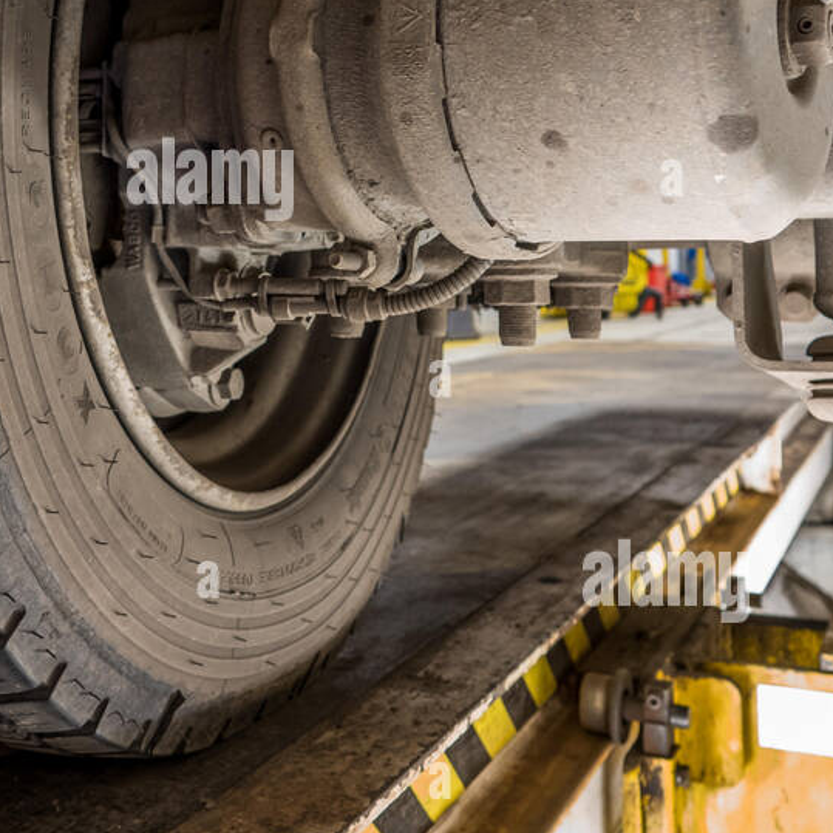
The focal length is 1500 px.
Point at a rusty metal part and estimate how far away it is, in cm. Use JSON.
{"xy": [533, 54], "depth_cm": 69.9}
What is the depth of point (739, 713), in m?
1.227
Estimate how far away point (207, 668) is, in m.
0.848
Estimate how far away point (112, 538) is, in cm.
77.7
